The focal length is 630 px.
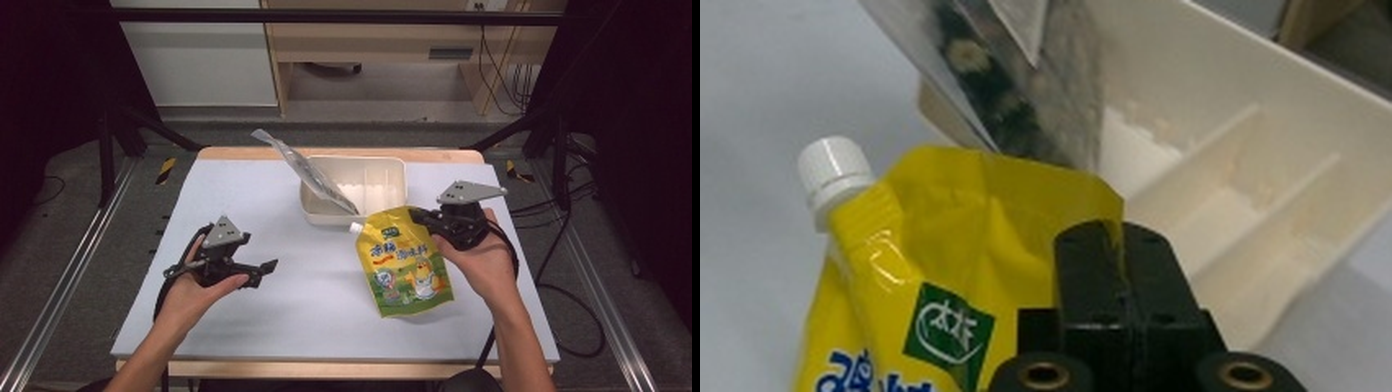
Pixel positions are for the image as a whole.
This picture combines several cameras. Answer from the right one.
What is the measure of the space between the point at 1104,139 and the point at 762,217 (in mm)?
206

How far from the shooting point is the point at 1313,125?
12.44 inches

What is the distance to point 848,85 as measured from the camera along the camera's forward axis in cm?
43.3

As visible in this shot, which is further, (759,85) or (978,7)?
(759,85)

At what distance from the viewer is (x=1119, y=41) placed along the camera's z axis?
0.390 meters

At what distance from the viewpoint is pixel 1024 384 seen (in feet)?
0.227

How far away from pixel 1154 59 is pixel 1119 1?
0.040m

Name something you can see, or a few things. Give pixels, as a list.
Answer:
- white cap [834, 171]

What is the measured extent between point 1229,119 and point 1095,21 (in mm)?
106

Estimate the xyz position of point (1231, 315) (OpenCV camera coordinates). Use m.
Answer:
(0.093, 0.060, 0.309)

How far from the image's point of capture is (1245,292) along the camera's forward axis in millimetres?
318

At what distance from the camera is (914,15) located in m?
0.225

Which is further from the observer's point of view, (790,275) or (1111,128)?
(1111,128)

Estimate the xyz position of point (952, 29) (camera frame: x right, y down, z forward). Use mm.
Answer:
(-35, -61, 237)

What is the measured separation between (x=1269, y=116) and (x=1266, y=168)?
3.0 centimetres

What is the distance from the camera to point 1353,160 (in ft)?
1.003

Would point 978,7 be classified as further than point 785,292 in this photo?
No

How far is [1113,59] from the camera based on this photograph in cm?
40.0
